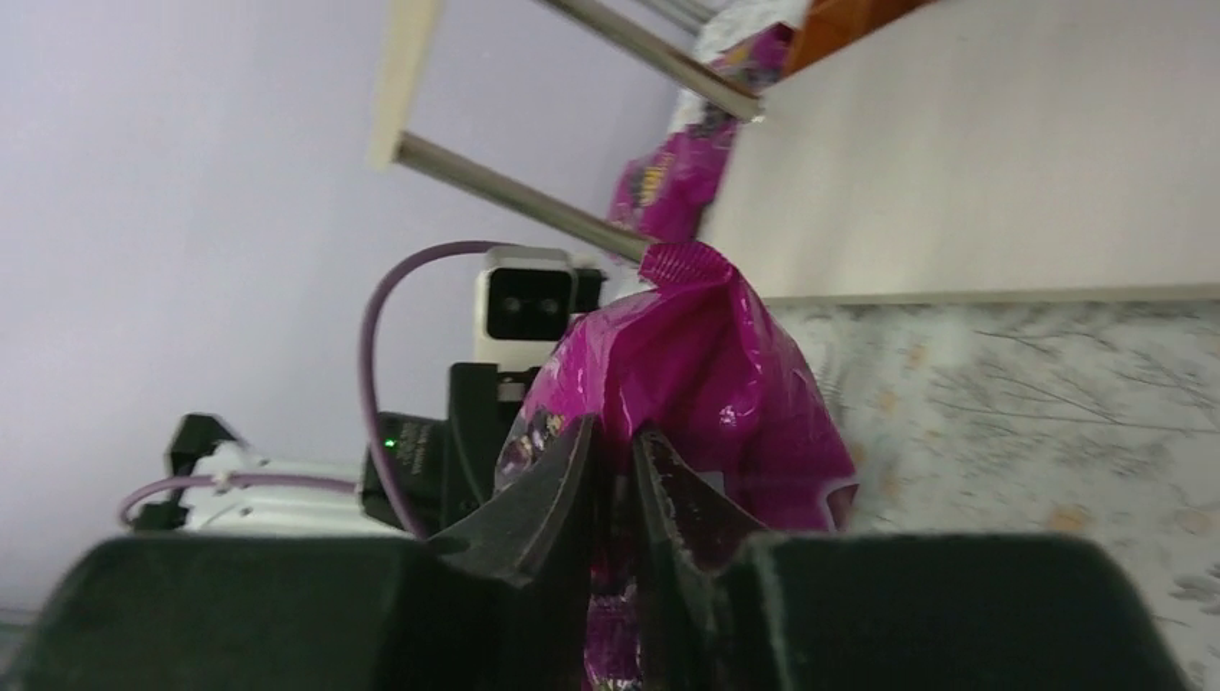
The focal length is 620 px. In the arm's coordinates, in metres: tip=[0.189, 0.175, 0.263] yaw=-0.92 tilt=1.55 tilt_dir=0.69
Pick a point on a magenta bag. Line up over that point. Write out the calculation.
Magenta bag: pixel (684, 360)
Going straight down, the gripper lands at: (1184, 588)
Gap right in the picture ≈ 0.024 m, ignoring height (the point only appears left of the landing spot because of the viewpoint)
Gap up in the picture ≈ 0.007 m
Picture right, in the arm's axes = (cos(yaw), sin(yaw)) = (cos(-0.92), sin(-0.92)) = (0.606, -0.796)
Picture up, in the arm's axes = (-sin(yaw), cos(yaw)) = (0.796, 0.606)
Move = gap right · picture right + gap up · picture up = 0.024 · (0.606, -0.796) + 0.007 · (0.796, 0.606) = (0.020, -0.015) m
Goal = tip + move = (0.189, 0.175) + (0.020, -0.015) = (0.209, 0.160) m
Distance to move = √(0.020² + (-0.015)²) = 0.025 m
Lined up before the move (within 0.02 m)? 0.025 ≥ 0.02, so no
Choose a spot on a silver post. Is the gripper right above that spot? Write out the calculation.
Silver post: pixel (425, 157)
Going straight down, the gripper lands at: (1184, 588)
Gap right in the picture ≈ -0.181 m
Gap up in the picture ≈ 0.299 m
Picture right, in the arm's axes = (cos(yaw), sin(yaw)) = (cos(-0.92), sin(-0.92)) = (0.606, -0.796)
Picture up, in the arm's axes = (-sin(yaw), cos(yaw)) = (0.796, 0.606)
Move = gap right · picture right + gap up · picture up = -0.181 · (0.606, -0.796) + 0.299 · (0.796, 0.606) = (0.128, 0.325) m
Goal = tip + move = (0.189, 0.175) + (0.128, 0.325) = (0.317, 0.500) m
Distance to move = √(0.128² + 0.325²) = 0.349 m
Lined up (within 0.02 m)? 0.349 ≥ 0.02, so no
